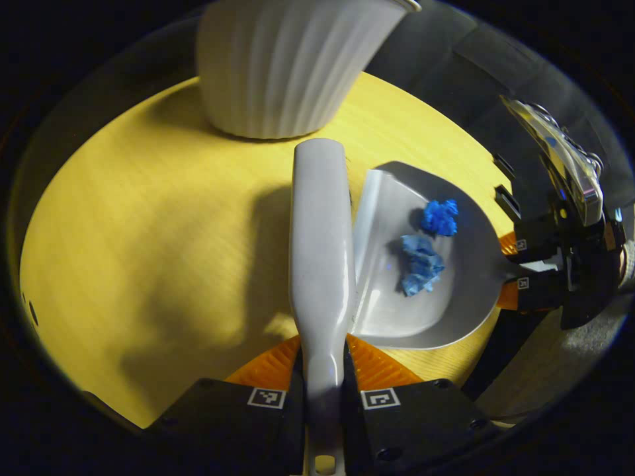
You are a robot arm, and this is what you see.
The point at (x=216, y=167) farther than the point at (x=206, y=249) by? Tell me briefly. I'd say 1.1 inches.
distance camera the point at (x=345, y=357)
Tell me briefly. Roughly 4.0 inches.
Is it the point at (x=348, y=131) or the point at (x=155, y=230) that's closer to the camera? Tell me briefly. The point at (x=155, y=230) is nearer the lens.
In this photo, does the point at (x=272, y=311) lie less than 20 inches from the point the shot was taken from? Yes or no? yes
The point at (x=272, y=311) and the point at (x=216, y=167): distance? Tell me briefly. Roughly 7.4 inches.
